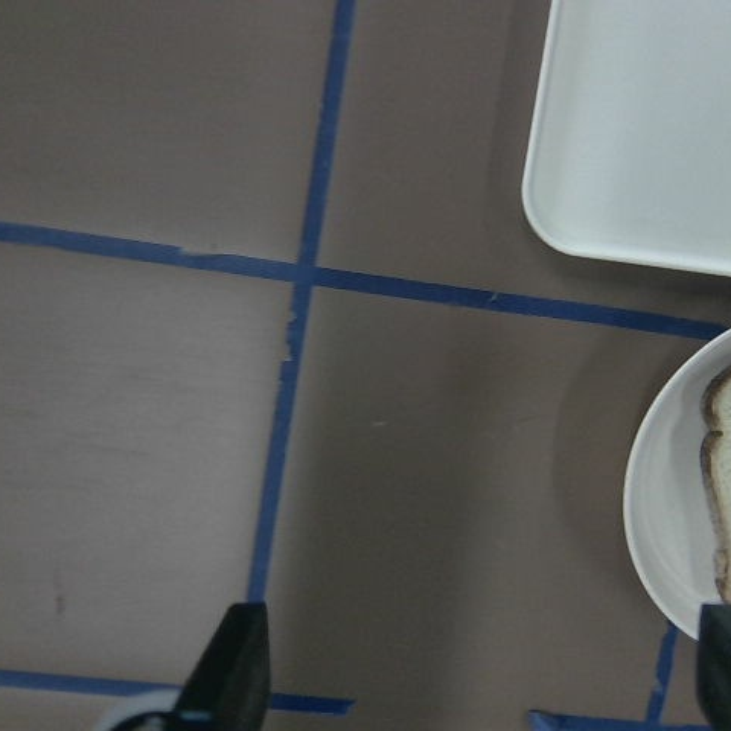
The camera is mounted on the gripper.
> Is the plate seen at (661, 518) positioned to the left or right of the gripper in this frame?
right
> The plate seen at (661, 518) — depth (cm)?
39.3
